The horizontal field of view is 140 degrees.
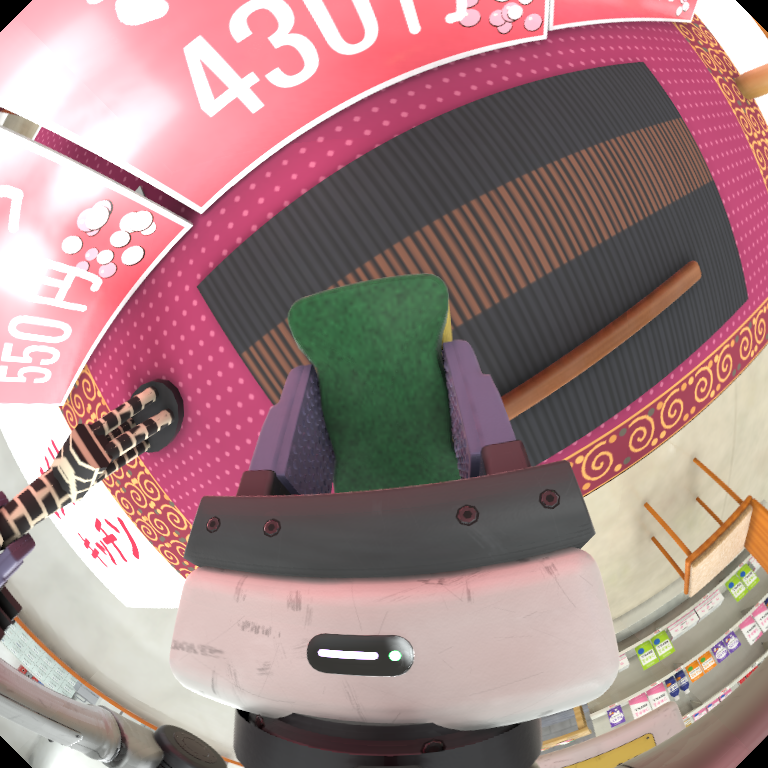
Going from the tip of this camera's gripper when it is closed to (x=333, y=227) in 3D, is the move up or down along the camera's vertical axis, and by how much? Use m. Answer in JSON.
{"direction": "up", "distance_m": 0.099}

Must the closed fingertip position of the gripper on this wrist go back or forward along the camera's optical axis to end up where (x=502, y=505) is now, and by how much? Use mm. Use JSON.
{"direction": "back", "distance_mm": 74}

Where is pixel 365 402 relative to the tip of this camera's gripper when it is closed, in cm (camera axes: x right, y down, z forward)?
(-0.8, 0.5, -0.9)

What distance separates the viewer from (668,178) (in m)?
0.136

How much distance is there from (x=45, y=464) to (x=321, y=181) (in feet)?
2.022

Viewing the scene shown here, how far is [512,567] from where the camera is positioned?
0.159ft

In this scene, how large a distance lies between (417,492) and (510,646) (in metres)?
0.037

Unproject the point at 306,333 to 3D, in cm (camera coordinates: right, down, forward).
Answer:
(-2.9, -1.9, 11.5)

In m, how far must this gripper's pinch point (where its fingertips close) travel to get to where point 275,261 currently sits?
0.121

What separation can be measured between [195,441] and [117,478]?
17.0 cm

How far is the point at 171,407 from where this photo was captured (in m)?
0.219

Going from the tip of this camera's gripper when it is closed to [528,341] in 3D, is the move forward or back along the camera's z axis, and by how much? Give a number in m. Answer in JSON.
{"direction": "forward", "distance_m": 0.058}

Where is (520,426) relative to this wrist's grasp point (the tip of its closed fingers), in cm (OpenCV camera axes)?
(9.6, 2.8, 7.6)

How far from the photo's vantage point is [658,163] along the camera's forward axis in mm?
134

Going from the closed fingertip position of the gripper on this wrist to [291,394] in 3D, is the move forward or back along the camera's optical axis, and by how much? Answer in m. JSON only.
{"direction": "back", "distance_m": 0.023}

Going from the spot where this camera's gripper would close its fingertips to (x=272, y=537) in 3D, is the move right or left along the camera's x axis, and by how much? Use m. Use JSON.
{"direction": "left", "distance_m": 0.025}

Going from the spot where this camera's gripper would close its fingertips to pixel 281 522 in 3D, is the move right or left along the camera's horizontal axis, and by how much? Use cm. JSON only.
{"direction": "left", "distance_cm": 2.4}

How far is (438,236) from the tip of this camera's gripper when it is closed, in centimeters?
10.6

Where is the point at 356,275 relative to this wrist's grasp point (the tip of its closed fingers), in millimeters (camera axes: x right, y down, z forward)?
(-17, -69, 54)

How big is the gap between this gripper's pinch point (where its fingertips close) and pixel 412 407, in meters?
0.017
